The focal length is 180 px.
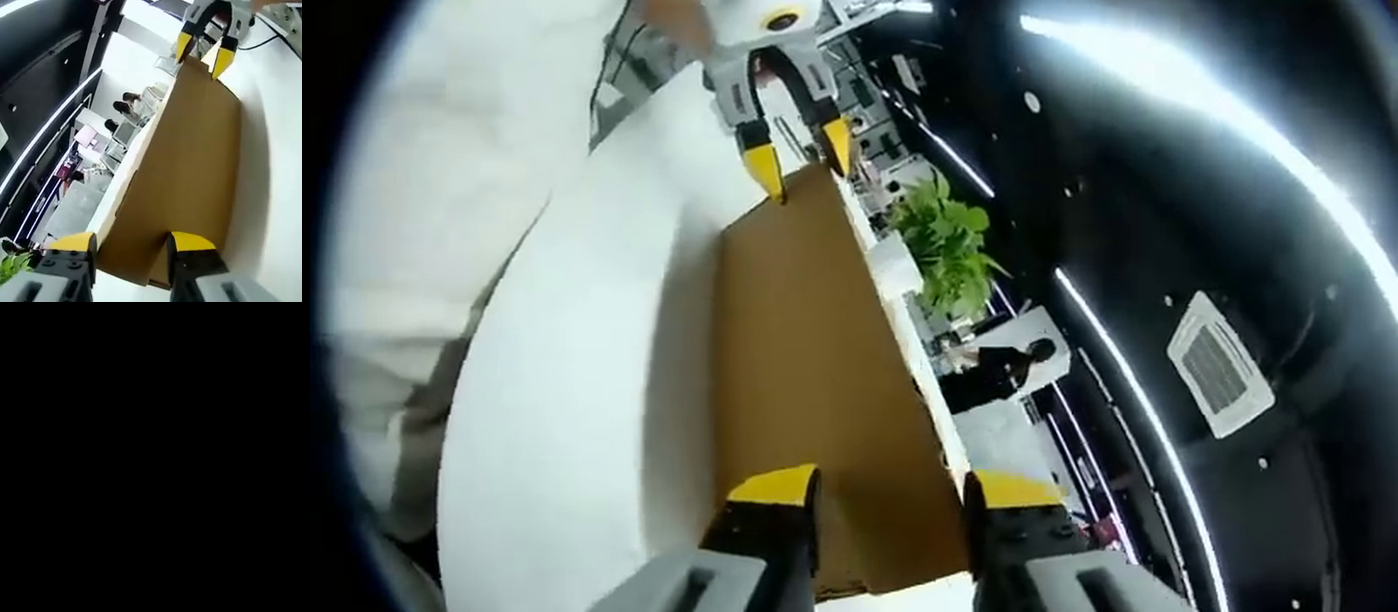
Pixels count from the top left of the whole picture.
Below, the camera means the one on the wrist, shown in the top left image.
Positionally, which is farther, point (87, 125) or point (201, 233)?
point (87, 125)

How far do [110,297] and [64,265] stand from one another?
12.23 inches

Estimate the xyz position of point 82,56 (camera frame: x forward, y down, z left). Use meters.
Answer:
(4.102, -2.567, 1.765)

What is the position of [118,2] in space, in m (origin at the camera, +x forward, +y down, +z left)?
(3.662, -4.149, 0.713)

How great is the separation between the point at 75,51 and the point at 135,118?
91.54 inches

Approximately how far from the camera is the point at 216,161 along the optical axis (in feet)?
0.595

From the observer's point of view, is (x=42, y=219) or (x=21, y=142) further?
(x=42, y=219)

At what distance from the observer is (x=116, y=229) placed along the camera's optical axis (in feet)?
0.360

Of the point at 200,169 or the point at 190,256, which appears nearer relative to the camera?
the point at 190,256

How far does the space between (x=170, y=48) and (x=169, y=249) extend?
17.685 feet

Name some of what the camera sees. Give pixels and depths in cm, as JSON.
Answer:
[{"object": "brown cardboard shoe box lid", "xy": [192, 153], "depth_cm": 16.6}]

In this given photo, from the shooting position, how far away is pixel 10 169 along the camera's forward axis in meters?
3.095

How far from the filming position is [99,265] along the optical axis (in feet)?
0.314

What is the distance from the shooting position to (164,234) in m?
0.123

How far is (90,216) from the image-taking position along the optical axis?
3.626ft

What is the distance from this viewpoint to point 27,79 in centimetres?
246.2

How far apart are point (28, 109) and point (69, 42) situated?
5.651 feet

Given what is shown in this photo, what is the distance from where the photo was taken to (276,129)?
17.7 centimetres
